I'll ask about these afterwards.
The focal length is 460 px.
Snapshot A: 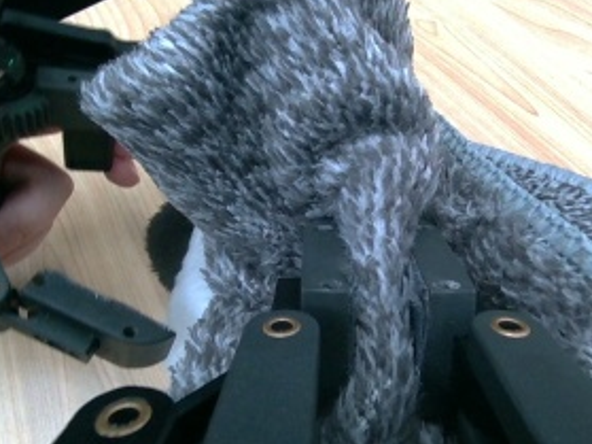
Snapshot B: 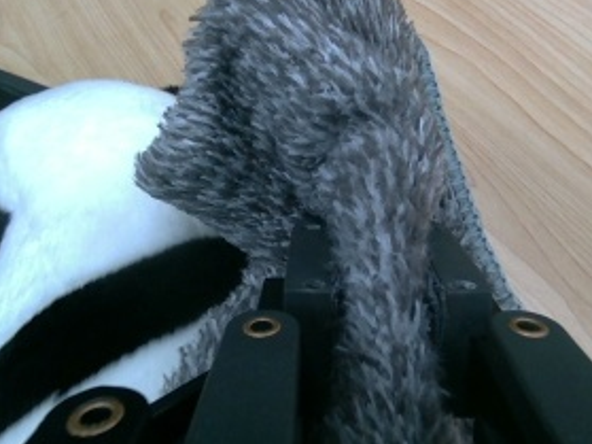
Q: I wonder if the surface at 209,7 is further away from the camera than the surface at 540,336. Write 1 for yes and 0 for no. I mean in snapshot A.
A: 1
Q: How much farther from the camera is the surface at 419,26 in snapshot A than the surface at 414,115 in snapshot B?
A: 225 mm
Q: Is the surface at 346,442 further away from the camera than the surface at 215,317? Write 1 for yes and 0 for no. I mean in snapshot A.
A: 0
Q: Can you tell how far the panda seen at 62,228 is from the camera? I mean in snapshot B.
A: 152 mm
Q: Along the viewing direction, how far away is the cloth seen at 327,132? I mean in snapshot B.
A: 91 mm
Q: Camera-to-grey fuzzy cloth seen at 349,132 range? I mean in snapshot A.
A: 92 mm
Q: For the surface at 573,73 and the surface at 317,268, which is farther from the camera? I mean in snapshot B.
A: the surface at 573,73
